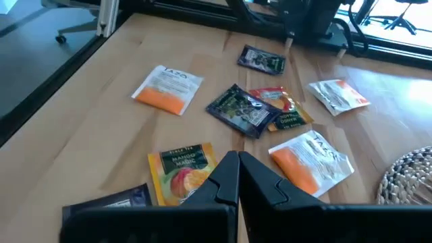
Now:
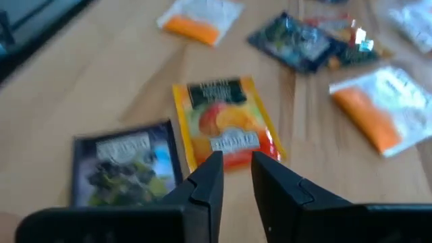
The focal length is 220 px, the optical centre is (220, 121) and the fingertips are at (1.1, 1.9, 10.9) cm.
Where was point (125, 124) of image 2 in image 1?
[106, 191]
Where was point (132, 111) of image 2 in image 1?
[112, 179]
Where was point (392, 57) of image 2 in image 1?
[313, 121]
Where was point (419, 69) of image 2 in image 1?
[331, 130]
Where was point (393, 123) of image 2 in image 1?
[312, 176]
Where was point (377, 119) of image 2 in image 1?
[302, 173]
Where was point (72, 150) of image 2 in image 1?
[61, 219]
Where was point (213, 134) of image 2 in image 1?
[181, 195]
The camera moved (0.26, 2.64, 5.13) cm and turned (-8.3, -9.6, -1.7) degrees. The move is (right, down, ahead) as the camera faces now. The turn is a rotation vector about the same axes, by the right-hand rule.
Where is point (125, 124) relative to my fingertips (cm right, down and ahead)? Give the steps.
Same point in image 1: (106, 191)
Lens distortion: small
With the camera's turn undone = (106, 191) rotated by (8.3, 9.6, 1.7) degrees = (151, 151)
Shift in y = 151 − 124 = 27 px
Pixels from centre = 151 − 121 = 30 px
Depth = (focal length × move down − pixels from centre × move ahead) ÷ shift = (220 × 2.64 − 30 × 5.13) ÷ 27 = (580.8 − 153.9) ÷ 27 = 426.9 ÷ 27 = 15.8 cm
Right of the camera = (x − centre x) × depth ÷ focal length = (125 − 220) × 15.8 ÷ 220 = -6.8 cm
Down from the camera = (y − centre y) × depth ÷ focal length = (124 − 121) × 15.8 ÷ 220 = 0.2 cm
From the fingertips = (right, down, depth) − fingertips = (-6.8, 0.2, 15.8) − (1.1, 1.9, 10.9) = (-7.9, -1.7, 4.9) cm
Between the fingers? no
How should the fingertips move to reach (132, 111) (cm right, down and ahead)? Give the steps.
Same point in image 1: (112, 179)
Lens distortion: small
With the camera's turn undone = (112, 179) rotated by (8.3, 9.6, 1.7) degrees = (156, 141)
Shift in y = 141 − 111 = 30 px
Pixels from centre = 141 − 121 = 20 px
Depth = (focal length × move down − pixels from centre × move ahead) ÷ shift = (220 × 2.64 − 20 × 5.13) ÷ 30 = (580.8 − 102.6) ÷ 30 = 478.2 ÷ 30 = 15.9 cm
Right of the camera = (x − centre x) × depth ÷ focal length = (132 − 220) × 15.9 ÷ 220 = -6.4 cm
Down from the camera = (y − centre y) × depth ÷ focal length = (111 − 121) × 15.9 ÷ 220 = -0.7 cm
From the fingertips = (right, down, depth) − fingertips = (-6.4, -0.7, 15.9) − (1.1, 1.9, 10.9) = (-7.5, -2.6, 5.0) cm
Between the fingers? no
